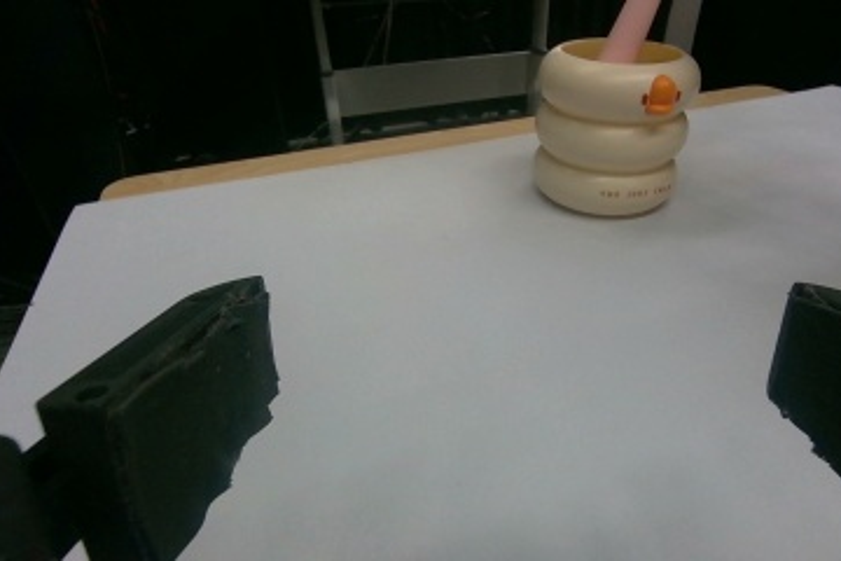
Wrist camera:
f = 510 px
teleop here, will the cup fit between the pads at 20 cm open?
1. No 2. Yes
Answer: 2
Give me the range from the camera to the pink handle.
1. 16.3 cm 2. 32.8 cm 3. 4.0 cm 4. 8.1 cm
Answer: 2
